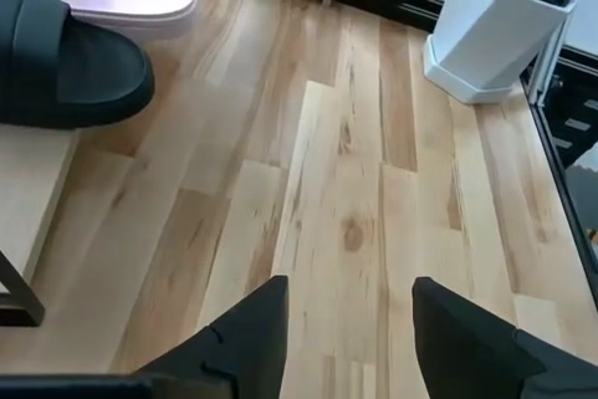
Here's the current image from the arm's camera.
> Which image direction, left or right, takes a centred tool toward the black slide near column 23, row 67?
left
> Dragging the black slide near column 23, row 67 to the right in the image: toward the centre or away from the centre?
toward the centre
